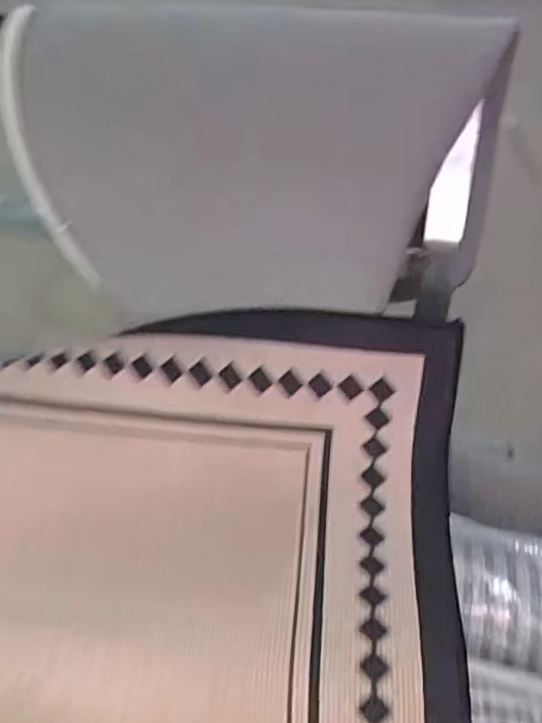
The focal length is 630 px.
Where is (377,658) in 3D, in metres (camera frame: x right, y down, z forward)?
(0.091, 0.253, 0.543)

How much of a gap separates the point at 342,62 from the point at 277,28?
84mm

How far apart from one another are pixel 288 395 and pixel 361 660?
0.829ft

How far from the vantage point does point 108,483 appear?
0.64 m

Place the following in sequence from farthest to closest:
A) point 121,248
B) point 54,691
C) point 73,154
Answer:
point 121,248 > point 73,154 > point 54,691

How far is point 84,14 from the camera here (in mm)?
736

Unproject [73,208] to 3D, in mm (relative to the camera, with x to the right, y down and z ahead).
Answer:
(-213, -166, 682)

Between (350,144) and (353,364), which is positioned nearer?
(353,364)

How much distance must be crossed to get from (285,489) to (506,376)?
0.82m

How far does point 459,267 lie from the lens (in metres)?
0.91

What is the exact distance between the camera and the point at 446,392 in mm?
656

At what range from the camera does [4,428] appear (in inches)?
25.43

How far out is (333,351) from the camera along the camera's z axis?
2.107 ft

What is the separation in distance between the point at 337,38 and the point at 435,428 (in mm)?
424

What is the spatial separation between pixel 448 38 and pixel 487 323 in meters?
1.56

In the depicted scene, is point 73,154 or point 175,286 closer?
point 73,154

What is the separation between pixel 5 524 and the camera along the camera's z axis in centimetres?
62.6

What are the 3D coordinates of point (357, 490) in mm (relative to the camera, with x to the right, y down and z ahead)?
(89, 133, 651)

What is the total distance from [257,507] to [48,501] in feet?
0.68

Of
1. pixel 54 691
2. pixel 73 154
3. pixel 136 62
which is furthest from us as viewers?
pixel 136 62

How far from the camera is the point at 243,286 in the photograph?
0.71m

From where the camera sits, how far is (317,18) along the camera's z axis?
2.029ft
